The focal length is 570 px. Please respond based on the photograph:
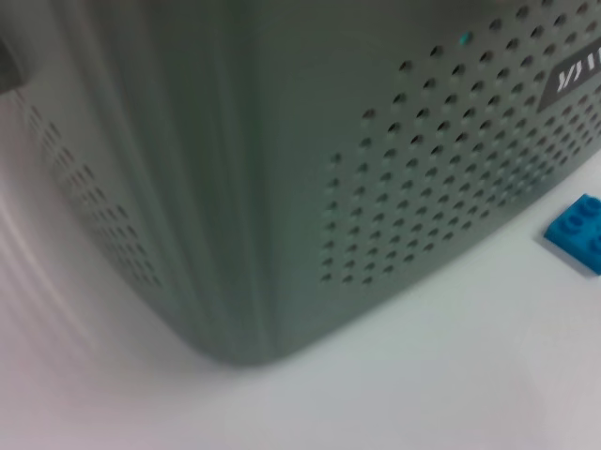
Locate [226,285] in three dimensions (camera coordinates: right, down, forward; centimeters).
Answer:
(-2.1, 1.7, 17.6)

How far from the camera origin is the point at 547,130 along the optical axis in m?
0.22

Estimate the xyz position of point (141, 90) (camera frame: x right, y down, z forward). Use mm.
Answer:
(-31, -28, 118)

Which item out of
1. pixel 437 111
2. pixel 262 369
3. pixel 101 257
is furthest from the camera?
pixel 101 257

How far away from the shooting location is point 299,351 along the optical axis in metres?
0.24

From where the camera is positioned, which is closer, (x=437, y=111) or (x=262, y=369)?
(x=437, y=111)

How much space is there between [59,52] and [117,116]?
0.02 m

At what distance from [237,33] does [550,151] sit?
176mm

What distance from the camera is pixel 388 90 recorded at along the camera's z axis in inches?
5.64

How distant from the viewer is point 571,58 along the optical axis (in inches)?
7.47

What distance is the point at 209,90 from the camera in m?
0.12

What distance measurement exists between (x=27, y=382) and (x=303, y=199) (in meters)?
0.16

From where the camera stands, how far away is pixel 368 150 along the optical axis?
0.516 ft

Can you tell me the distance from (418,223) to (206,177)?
3.91 inches

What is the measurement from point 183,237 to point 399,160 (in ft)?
0.22

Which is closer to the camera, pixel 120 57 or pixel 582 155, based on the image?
pixel 120 57

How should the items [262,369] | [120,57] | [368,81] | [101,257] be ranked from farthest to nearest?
1. [101,257]
2. [262,369]
3. [368,81]
4. [120,57]

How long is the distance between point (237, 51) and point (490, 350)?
0.616ft

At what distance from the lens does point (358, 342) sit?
249 millimetres

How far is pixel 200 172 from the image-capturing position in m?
0.14

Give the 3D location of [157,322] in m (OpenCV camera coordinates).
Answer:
(-0.061, 0.042, 0.256)

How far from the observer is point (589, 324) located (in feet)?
0.83

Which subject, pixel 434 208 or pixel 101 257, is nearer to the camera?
pixel 434 208
